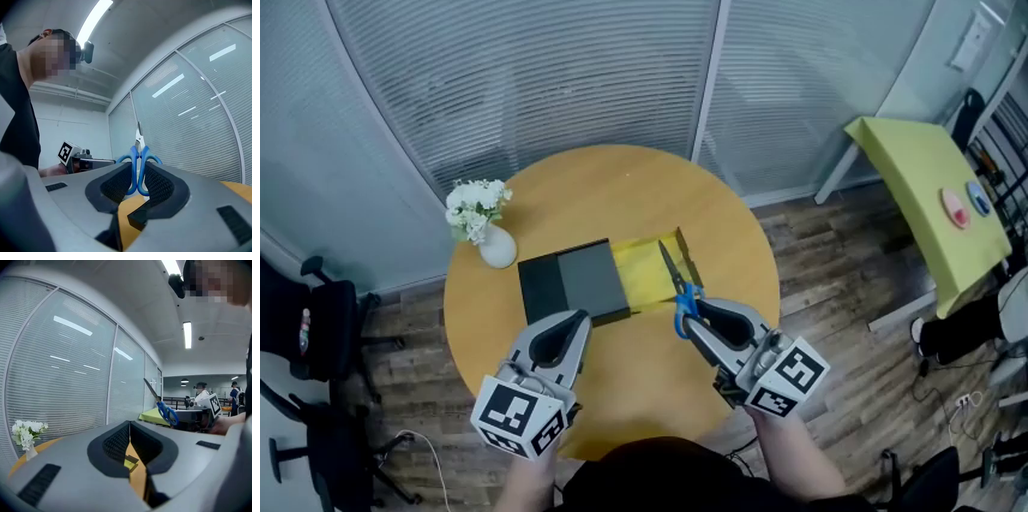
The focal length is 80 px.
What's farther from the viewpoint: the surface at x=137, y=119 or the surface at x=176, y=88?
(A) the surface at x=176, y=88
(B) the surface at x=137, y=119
B
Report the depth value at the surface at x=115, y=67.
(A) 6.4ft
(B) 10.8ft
A
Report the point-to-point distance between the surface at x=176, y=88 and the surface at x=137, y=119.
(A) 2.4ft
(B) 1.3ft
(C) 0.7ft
A
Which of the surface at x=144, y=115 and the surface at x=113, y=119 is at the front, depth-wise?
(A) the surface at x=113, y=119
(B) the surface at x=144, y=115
B
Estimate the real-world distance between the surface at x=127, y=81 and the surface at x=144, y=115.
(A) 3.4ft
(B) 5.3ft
A
